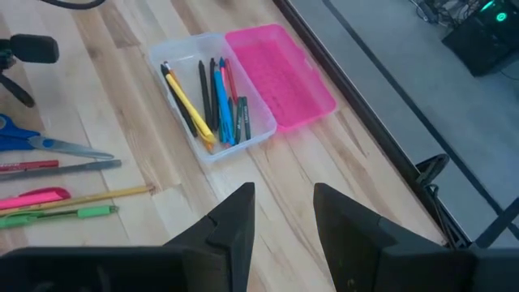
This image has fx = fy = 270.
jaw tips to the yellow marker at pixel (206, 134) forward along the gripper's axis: 0.284 m
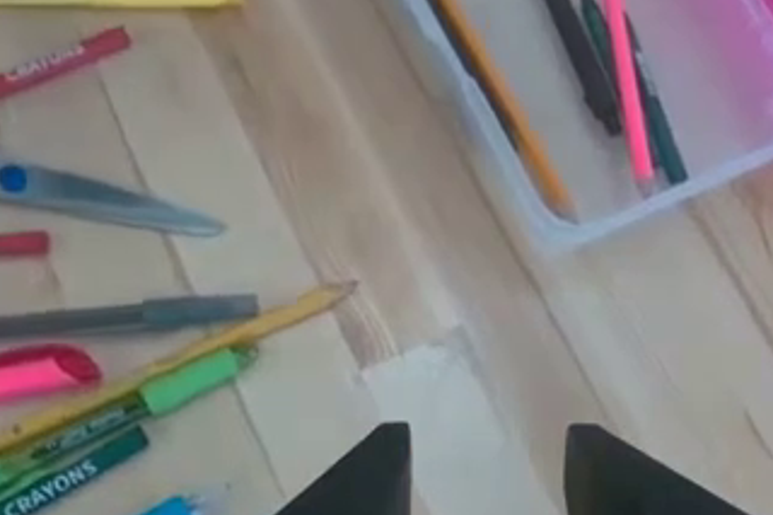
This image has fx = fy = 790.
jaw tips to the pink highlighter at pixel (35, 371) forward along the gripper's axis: 0.154 m
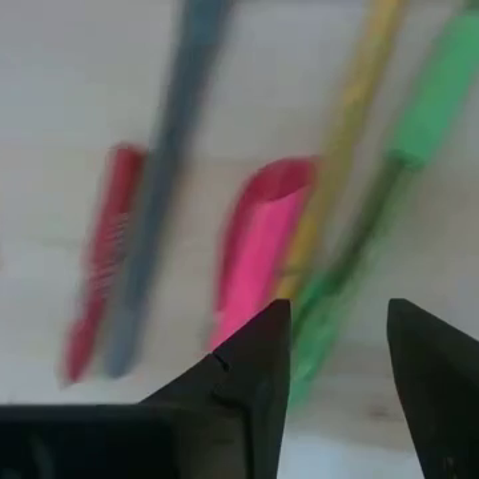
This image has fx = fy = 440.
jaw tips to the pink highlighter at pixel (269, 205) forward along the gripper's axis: 0.020 m
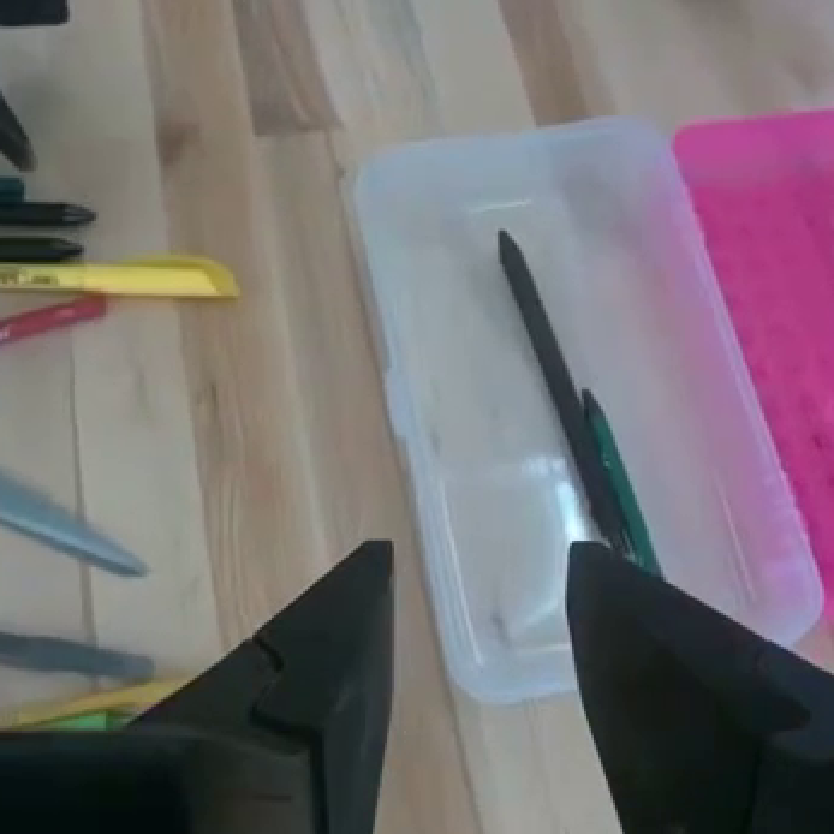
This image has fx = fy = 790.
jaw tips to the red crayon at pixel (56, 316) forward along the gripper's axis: 0.218 m
